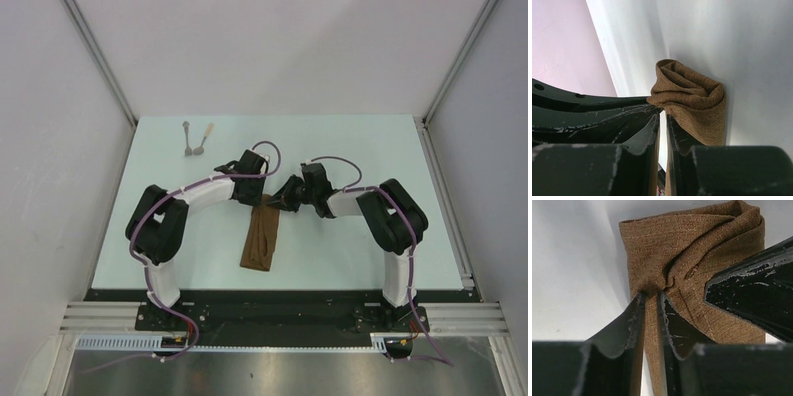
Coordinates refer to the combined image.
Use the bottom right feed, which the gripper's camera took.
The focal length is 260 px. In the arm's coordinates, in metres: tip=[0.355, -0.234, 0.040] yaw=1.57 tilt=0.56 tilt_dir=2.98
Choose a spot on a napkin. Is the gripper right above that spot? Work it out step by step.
Napkin: pixel (697, 253)
Where the gripper would land: (644, 280)
Gap right in the image ≈ 0.027 m
Gap up in the image ≈ 0.027 m
Image right, in the arm's axes = (cos(yaw), sin(yaw)) = (cos(1.57), sin(1.57)) = (0.001, 1.000)
Image up, in the arm's axes = (-sin(yaw), cos(yaw)) = (-1.000, 0.001)
Move = gap right · image right + gap up · image up = 0.027 · (0.001, 1.000) + 0.027 · (-1.000, 0.001) = (-0.027, 0.027) m
Target = tip + move = (0.355, -0.234) + (-0.027, 0.027) = (0.328, -0.207) m
Length of the move = √((-0.027)² + 0.027²) = 0.038 m
Lined up (within 0.02 m)? 0.038 ≥ 0.02, so no
